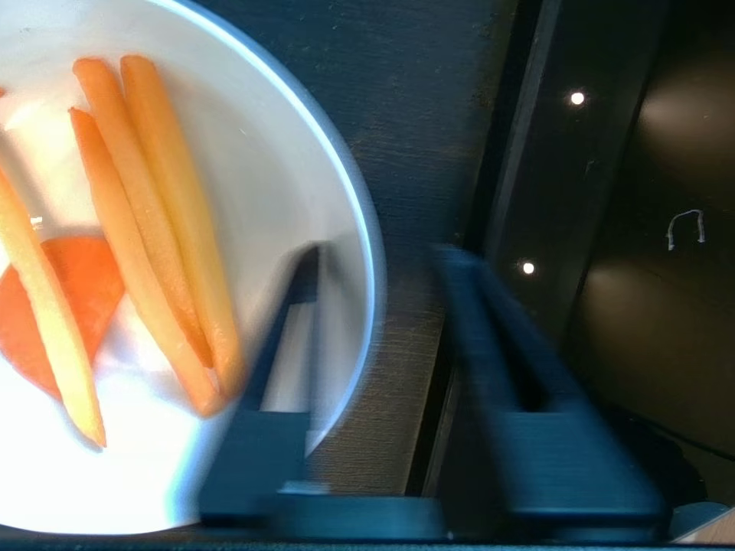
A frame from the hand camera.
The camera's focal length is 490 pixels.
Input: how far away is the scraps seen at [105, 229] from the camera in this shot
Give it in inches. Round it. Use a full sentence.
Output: The scraps seen at [105, 229] sits 5in from the camera.
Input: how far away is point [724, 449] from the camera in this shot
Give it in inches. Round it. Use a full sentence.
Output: Point [724, 449] sits 8in from the camera.
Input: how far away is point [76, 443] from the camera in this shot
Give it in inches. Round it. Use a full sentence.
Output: Point [76, 443] sits 5in from the camera.
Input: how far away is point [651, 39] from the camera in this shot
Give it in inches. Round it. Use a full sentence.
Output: Point [651, 39] sits 6in from the camera.
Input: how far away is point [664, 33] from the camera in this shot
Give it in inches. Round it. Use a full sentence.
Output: Point [664, 33] sits 6in from the camera.
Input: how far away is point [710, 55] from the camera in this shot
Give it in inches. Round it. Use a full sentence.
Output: Point [710, 55] sits 6in from the camera.
